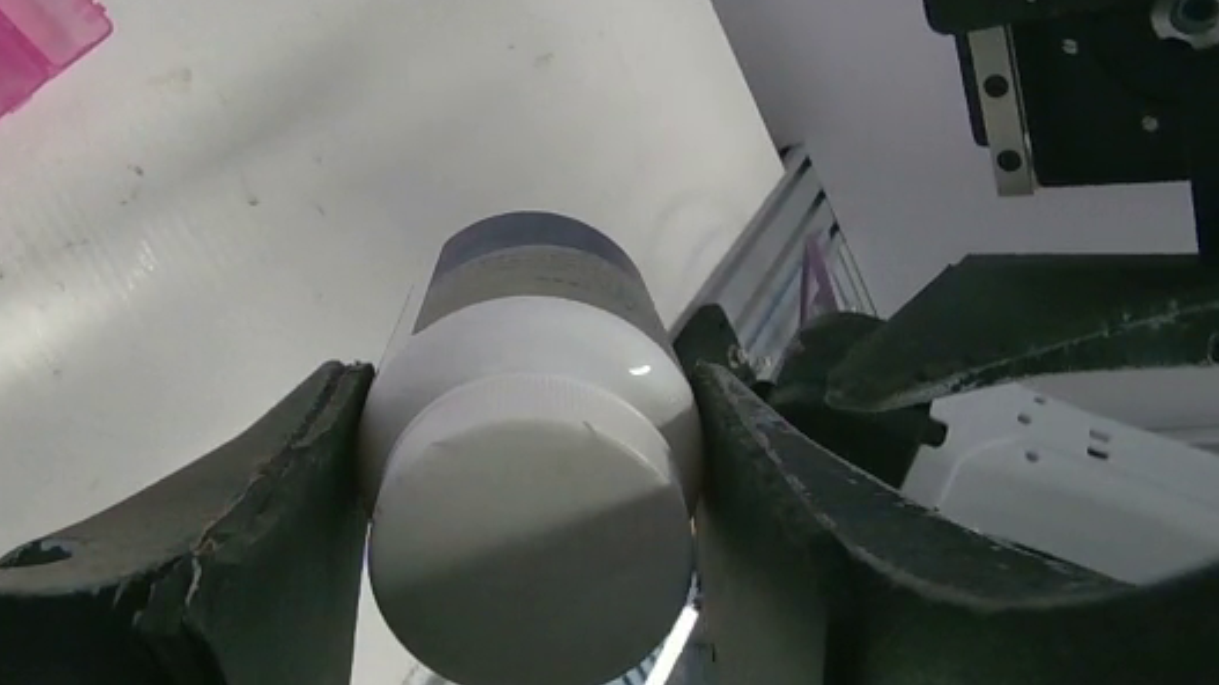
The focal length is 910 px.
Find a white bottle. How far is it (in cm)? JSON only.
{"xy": [530, 420], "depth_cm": 10.2}
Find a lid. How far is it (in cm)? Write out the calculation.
Location: (530, 540)
Opposite edges: (372, 518), (690, 554)
Apparent size = √((690 − 372)² + (554 − 518)²) = 320 px
True size ≈ 3.7 cm
Depth = focal length × true size / apparent size = 910 × 3.7 / 320 = 10.5 cm
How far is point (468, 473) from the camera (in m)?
0.10
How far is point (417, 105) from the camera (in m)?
0.41
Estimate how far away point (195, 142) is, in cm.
32.4
